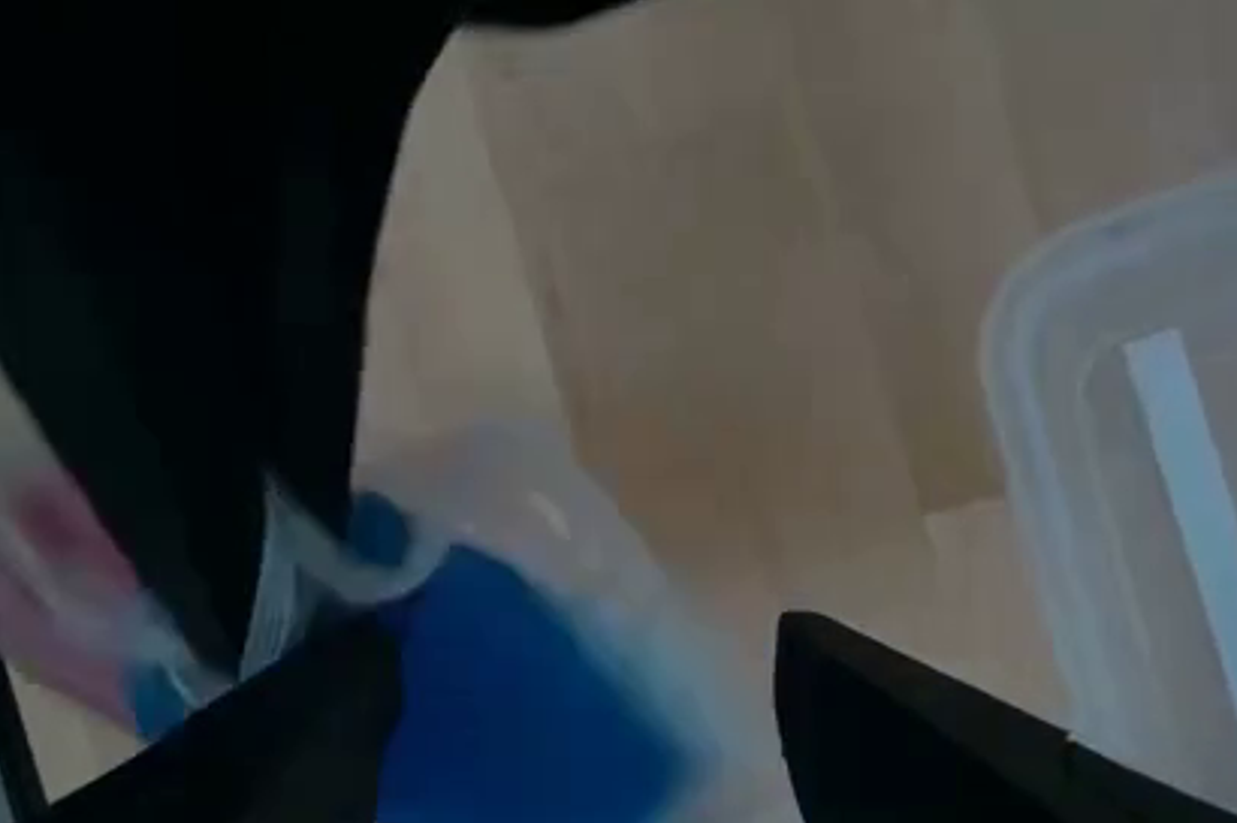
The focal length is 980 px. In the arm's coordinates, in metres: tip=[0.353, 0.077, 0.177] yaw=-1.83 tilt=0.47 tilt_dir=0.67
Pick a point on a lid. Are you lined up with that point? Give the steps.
Lid: pixel (1214, 330)
Going straight down, the gripper lands at: (757, 505)
Error right in the image ≈ 0.104 m
Error up in the image ≈ 0.046 m
Image right, in the arm's axes = (cos(yaw), sin(yaw)) = (cos(-1.83), sin(-1.83)) = (-0.256, -0.967)
Image up, in the arm's axes = (-sin(yaw), cos(yaw)) = (0.967, -0.256)
Move = error right · image right + error up · image up = 0.104 · (-0.256, -0.967) + 0.046 · (0.967, -0.256) = (0.018, -0.112) m
New position = tip + move = (0.353, 0.077) + (0.018, -0.112) = (0.371, -0.035) m
Distance to move = √(0.018² + (-0.112)²) = 0.113 m
Lined up (within 0.02 m)? 0.113 ≥ 0.02, so no
